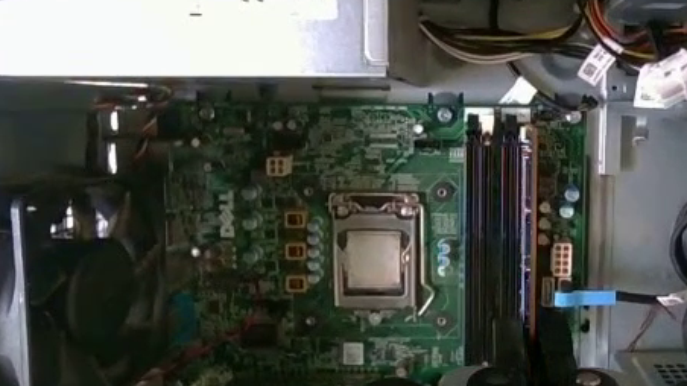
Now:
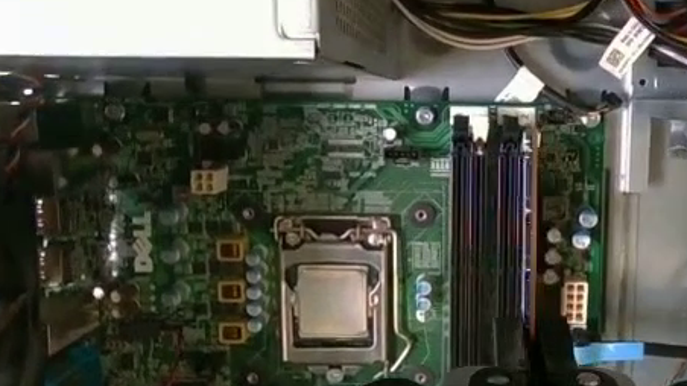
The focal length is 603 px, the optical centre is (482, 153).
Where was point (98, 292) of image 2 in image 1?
[195, 251]
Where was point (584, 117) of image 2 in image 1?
[568, 116]
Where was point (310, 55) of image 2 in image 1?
[383, 75]
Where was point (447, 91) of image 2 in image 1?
[462, 96]
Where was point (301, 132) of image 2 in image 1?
[349, 128]
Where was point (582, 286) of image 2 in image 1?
[568, 247]
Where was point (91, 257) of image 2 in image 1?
[188, 226]
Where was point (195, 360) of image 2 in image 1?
[267, 305]
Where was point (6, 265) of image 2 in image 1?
[146, 223]
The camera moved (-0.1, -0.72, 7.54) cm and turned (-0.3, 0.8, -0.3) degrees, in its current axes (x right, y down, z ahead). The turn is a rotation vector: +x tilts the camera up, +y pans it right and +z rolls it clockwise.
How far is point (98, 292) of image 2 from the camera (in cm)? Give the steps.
In image 1: (195, 251)
Lens distortion: small
Corrected for the turn = (195, 251) rotated by (0.3, -0.8, 0.3) degrees = (184, 247)
Shift in x = 184 − 98 = 86 px
Pixels from centre = 184 − 482 = -298 px
Depth = (focal length × move right − pixels from centre × move ahead) / shift = (603 × (-0.1) − (-298) × 7.54) / 86 = (-60.3 − (-2246.92)) / 86 = 2186.62 / 86 = 25.4 cm
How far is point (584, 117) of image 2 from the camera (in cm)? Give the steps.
In image 1: (568, 116)
Lens distortion: small
Corrected for the turn = (568, 116) rotated by (0.3, -0.8, 0.3) degrees = (560, 113)
Shift in x = 560 − 584 = -24 px
Pixels from centre = 560 − 482 = 78 px
Depth = (focal length × move right − pixels from centre × move ahead) / shift = (603 × (-0.1) − 78 × 7.54) / (-24) = (-60.3 − 588.12) / (-24) = -648.42 / (-24) = 27.0 cm
